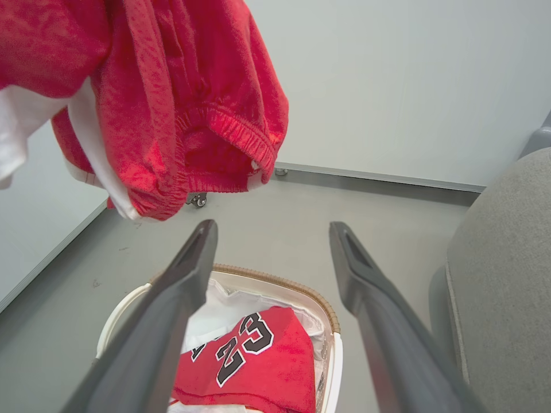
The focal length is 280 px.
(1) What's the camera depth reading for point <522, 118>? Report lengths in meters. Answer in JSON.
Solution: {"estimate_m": 0.547}
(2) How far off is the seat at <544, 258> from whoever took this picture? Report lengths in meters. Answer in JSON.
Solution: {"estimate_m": 0.267}
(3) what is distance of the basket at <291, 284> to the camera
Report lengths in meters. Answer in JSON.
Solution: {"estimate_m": 0.410}
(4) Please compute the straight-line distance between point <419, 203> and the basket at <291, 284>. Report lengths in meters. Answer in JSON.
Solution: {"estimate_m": 0.493}
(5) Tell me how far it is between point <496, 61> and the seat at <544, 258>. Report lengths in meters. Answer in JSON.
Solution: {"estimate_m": 0.407}
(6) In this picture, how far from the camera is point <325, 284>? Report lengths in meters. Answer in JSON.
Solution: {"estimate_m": 0.580}
